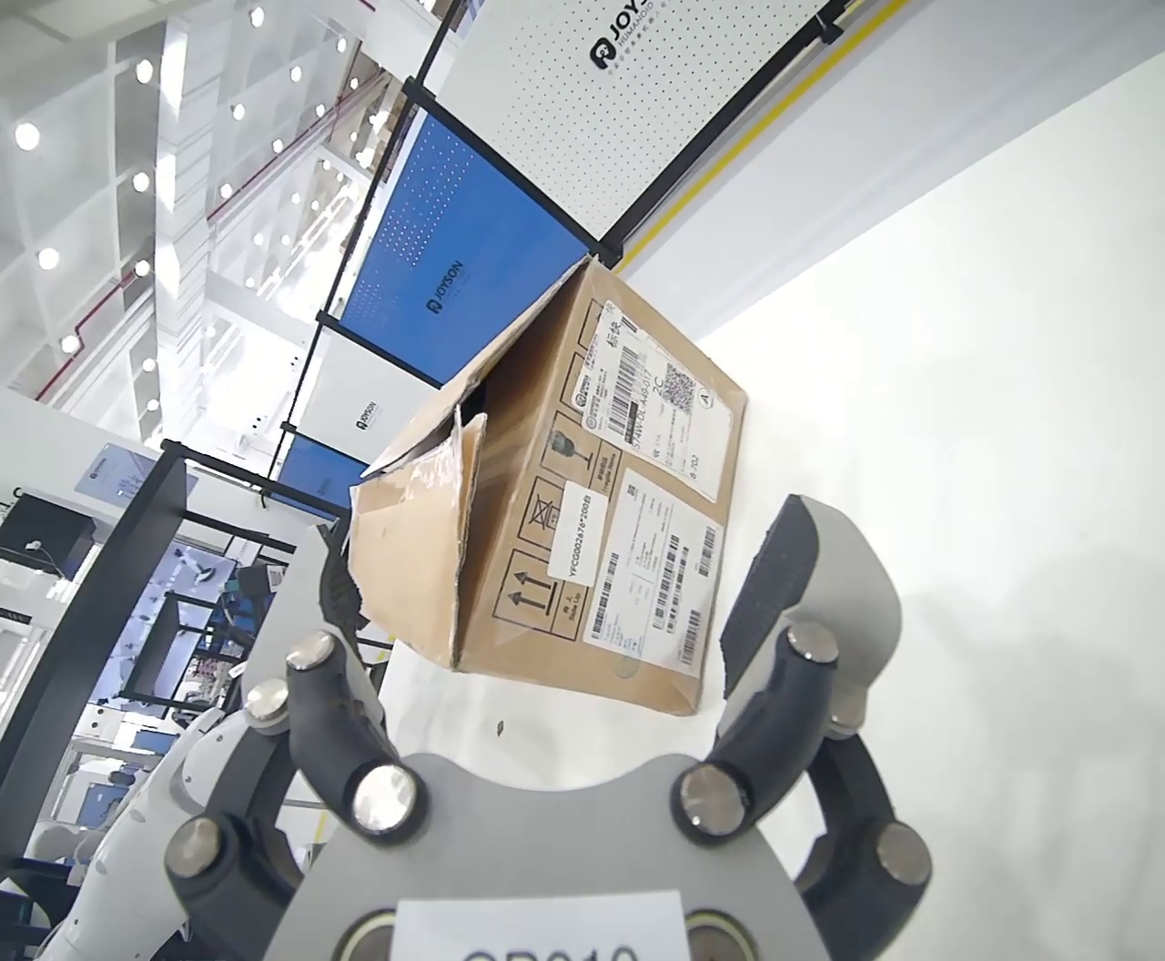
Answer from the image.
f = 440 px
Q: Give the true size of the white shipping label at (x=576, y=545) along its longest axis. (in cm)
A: Approx. 4.9 centimetres.
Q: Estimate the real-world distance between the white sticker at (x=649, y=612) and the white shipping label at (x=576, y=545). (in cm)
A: Approx. 6.2 centimetres.
